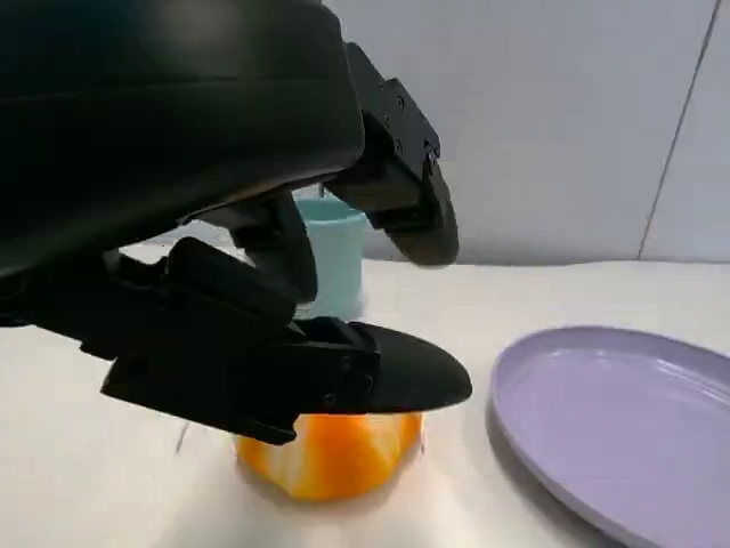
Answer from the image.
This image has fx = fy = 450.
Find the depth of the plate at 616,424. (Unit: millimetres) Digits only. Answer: 277
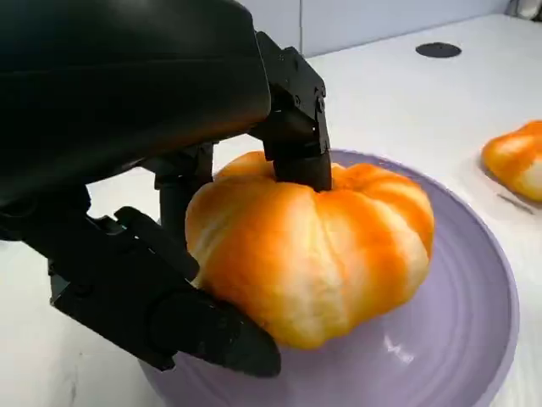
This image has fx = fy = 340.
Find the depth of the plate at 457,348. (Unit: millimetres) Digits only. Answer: 158
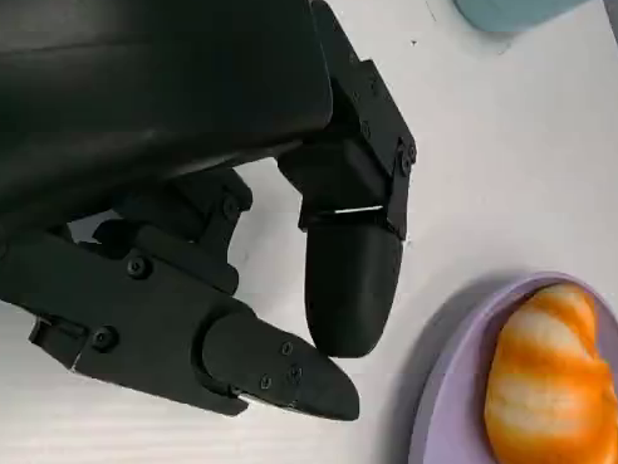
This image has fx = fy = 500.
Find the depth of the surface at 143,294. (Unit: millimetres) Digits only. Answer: 85
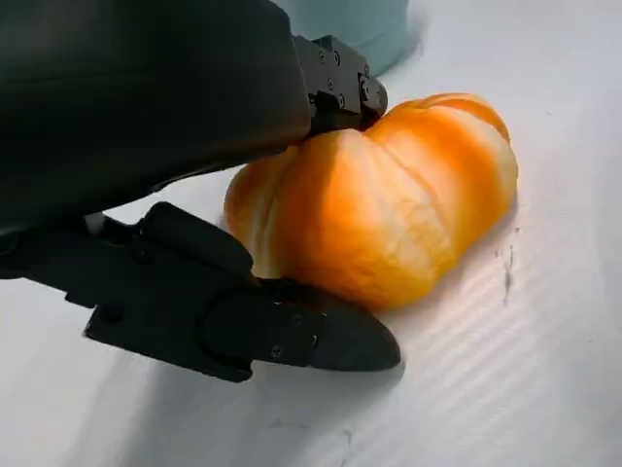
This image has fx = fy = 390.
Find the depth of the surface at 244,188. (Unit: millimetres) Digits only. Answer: 129
